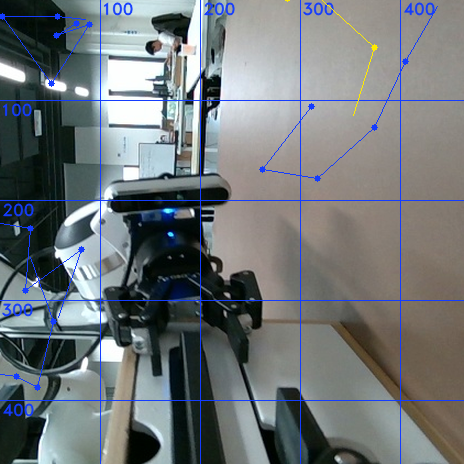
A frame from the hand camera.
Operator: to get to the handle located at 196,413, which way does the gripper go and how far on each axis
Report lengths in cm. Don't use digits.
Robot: right by two centimetres, down by three centimetres, forward by five centimetres
